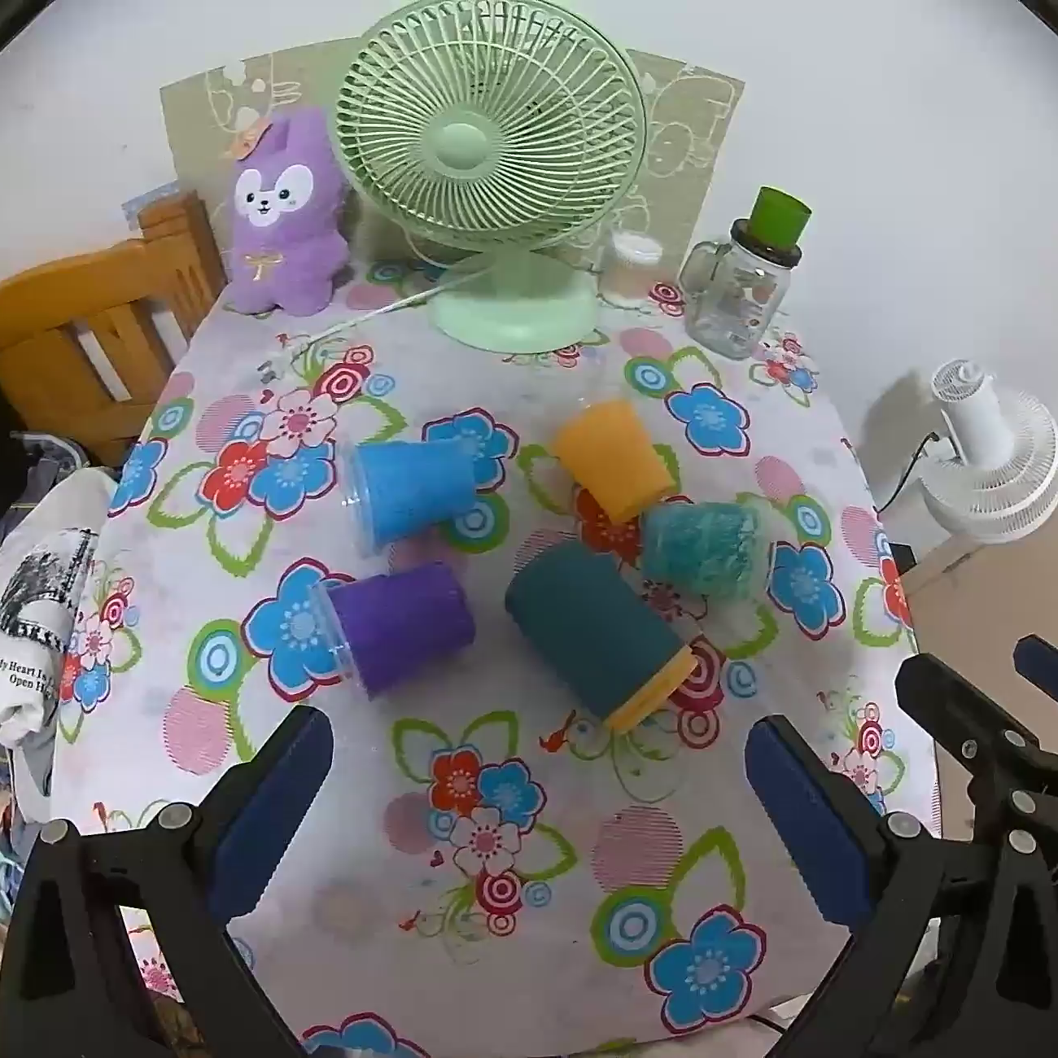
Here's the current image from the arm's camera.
Between the green desk fan and the small container, the one more in the foreground is the green desk fan.
The orange cup at pixel x=613, y=461 measures 6.1 centimetres across.
The camera's distance to the purple plush toy comes out to 34.4 centimetres.
Judging by eye, the teal textured cup at pixel x=702, y=550 is 30.1 centimetres from the camera.
